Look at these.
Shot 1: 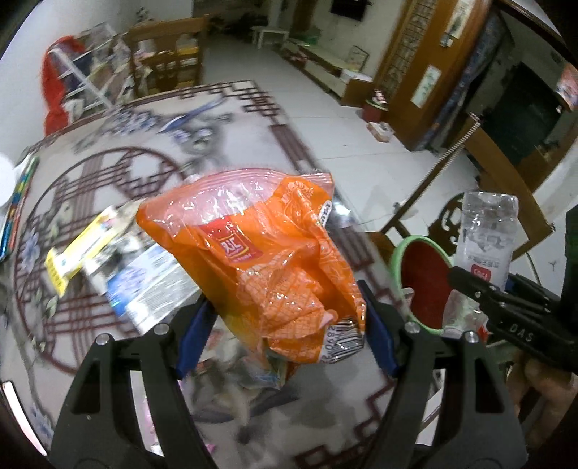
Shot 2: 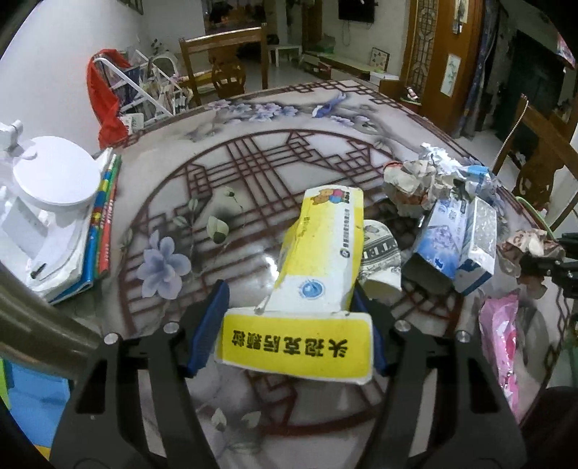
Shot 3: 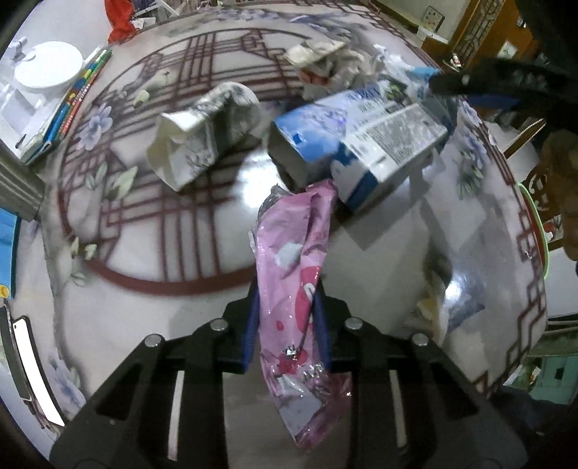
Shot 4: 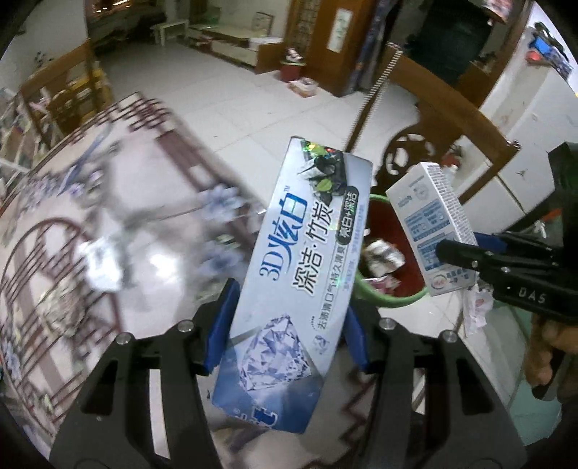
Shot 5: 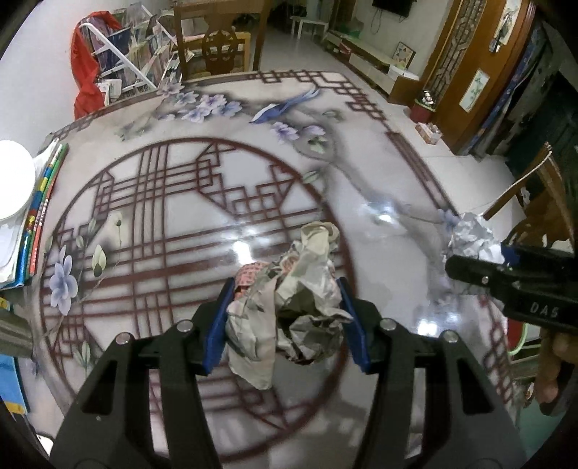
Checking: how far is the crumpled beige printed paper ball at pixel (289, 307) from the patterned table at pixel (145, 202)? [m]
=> 0.24 m
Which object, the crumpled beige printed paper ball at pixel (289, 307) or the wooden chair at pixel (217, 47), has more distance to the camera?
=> The wooden chair
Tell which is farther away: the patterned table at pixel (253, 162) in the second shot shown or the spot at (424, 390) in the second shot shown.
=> The patterned table at pixel (253, 162) in the second shot shown
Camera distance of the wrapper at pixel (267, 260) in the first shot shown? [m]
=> 0.09 m
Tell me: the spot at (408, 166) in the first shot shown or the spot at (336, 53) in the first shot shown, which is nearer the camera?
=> The spot at (408, 166) in the first shot shown
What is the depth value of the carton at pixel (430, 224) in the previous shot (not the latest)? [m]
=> 0.15 m
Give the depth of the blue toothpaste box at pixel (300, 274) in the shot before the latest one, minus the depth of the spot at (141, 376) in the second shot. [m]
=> -0.05 m
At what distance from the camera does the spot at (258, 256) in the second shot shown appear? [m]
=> 0.22 m
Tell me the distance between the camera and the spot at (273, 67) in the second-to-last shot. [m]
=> 2.05 m
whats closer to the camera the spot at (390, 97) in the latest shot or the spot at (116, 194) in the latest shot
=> The spot at (116, 194) in the latest shot
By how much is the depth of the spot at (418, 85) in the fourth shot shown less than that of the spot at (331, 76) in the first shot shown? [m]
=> 1.80 m
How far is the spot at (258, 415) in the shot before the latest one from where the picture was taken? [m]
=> 0.07 m
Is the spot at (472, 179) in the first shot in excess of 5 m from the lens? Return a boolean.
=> False
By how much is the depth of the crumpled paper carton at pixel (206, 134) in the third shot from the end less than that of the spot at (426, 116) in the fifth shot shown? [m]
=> 1.59 m
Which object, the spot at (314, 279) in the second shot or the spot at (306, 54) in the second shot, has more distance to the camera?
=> The spot at (306, 54) in the second shot
